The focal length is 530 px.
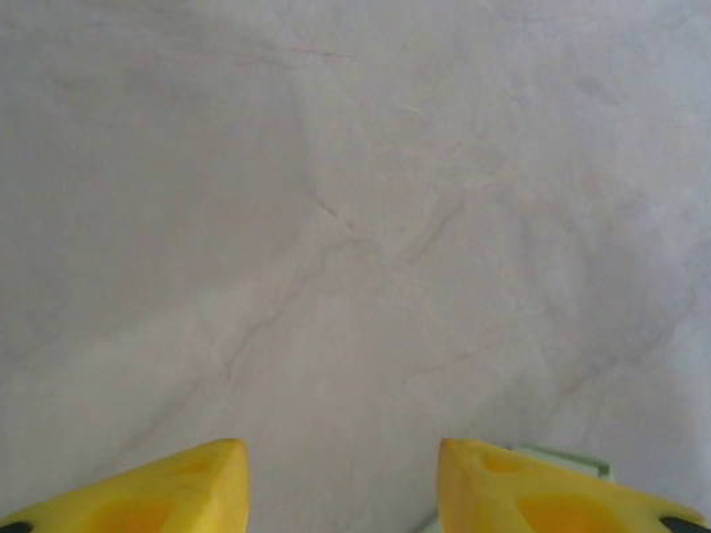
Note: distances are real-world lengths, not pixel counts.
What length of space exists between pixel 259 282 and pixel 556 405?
0.168m

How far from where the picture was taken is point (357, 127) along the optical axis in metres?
0.202

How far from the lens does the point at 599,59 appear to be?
302 mm

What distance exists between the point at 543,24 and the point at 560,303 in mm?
145

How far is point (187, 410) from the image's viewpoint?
15.8 cm

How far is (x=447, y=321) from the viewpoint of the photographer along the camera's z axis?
221mm

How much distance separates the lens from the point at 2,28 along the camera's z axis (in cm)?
13.7

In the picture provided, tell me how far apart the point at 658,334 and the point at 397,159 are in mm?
214

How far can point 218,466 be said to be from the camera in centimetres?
7.7

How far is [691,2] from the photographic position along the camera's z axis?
1.235 ft

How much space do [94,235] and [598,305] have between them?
24.9 centimetres

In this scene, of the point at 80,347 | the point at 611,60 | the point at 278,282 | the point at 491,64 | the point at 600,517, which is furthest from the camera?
the point at 611,60

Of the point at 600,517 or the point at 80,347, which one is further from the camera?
the point at 80,347

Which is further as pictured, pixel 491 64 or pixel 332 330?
pixel 491 64

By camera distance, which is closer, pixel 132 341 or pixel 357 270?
pixel 132 341

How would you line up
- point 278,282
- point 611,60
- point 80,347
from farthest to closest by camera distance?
point 611,60
point 278,282
point 80,347

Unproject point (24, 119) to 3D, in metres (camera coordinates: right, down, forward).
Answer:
(-0.090, -0.040, 0.138)

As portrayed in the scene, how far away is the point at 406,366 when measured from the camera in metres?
0.208

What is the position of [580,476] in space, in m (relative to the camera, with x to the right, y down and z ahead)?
(0.032, 0.030, 0.074)

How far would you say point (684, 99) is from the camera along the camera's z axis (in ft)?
1.183

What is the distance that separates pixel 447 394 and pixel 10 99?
18.3cm

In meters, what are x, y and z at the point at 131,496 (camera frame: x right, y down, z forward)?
(-0.030, 0.031, 0.069)

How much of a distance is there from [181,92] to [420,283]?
11.4cm
